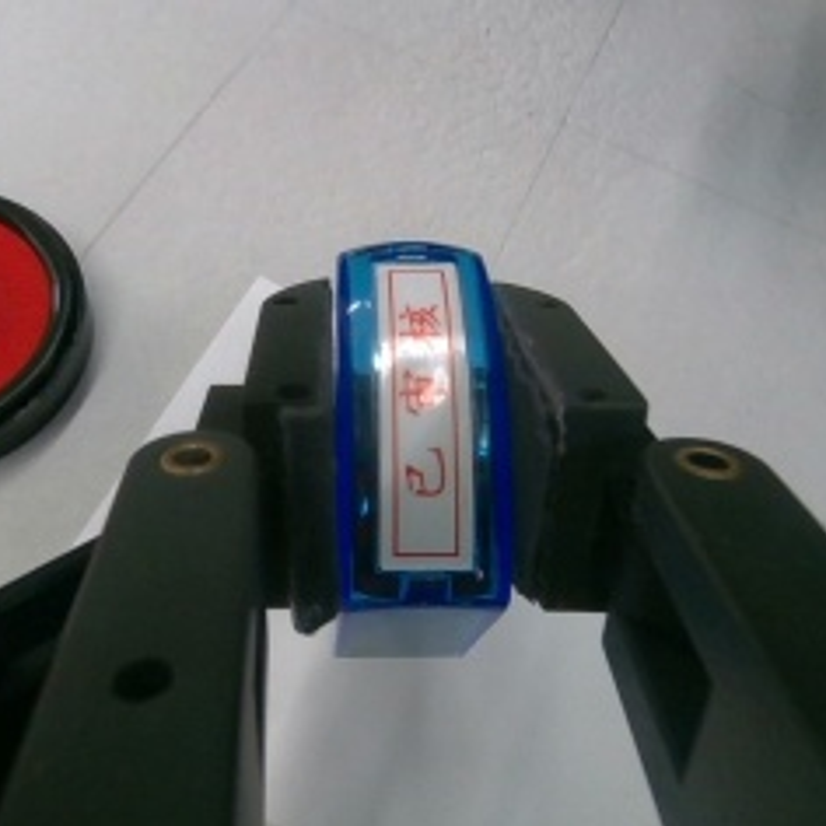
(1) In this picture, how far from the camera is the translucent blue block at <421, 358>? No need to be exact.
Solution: Roughly 8 cm.
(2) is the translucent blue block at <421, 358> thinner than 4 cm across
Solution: Yes
